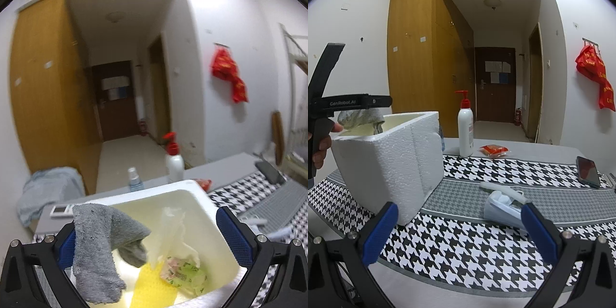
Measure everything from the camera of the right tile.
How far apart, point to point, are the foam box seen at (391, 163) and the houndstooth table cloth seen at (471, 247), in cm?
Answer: I get 16.9cm.
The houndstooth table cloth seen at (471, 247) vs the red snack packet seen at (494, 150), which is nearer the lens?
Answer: The closer one is the houndstooth table cloth.
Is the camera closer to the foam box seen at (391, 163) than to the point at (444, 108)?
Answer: Yes.
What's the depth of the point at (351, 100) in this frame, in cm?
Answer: About 12.9cm from the camera.
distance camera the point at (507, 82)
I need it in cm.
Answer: Its depth is about 333.3cm.
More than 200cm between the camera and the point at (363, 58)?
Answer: No.
